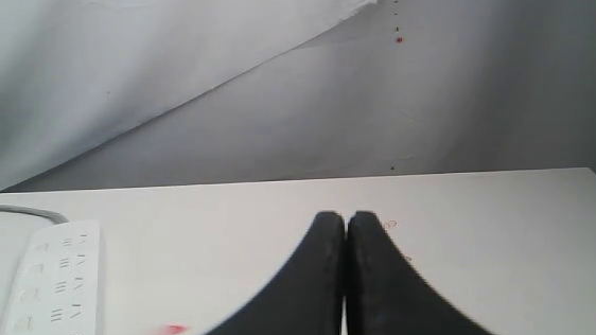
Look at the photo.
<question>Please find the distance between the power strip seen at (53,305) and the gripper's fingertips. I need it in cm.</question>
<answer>42.3 centimetres.</answer>
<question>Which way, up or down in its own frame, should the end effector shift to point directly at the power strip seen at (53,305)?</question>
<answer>Down.</answer>
